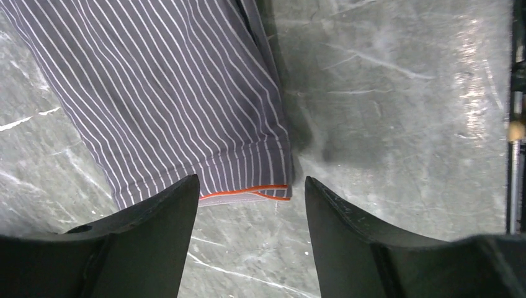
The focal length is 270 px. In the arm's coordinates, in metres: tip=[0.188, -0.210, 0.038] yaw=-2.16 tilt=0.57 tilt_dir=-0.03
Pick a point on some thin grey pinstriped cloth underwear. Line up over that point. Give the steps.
Thin grey pinstriped cloth underwear: pixel (157, 67)
Where the gripper would land: (263, 166)
Offset right in the image ≈ -0.074 m
Offset up in the image ≈ 0.055 m
Image right, in the arm's axes = (cos(yaw), sin(yaw)) = (cos(-2.16), sin(-2.16)) = (-0.556, -0.831)
Image up, in the arm's axes = (-sin(yaw), cos(yaw)) = (0.831, -0.556)
Move = offset right × image right + offset up × image up = -0.074 × (-0.556, -0.831) + 0.055 × (0.831, -0.556) = (0.087, 0.031) m
Goal = tip + move = (0.188, -0.210) + (0.087, 0.031) = (0.275, -0.179) m
Length of the move = √(0.087² + 0.031²) = 0.092 m
Lined up to begin with (within 0.02 m)? 0.092 ≥ 0.02, so no
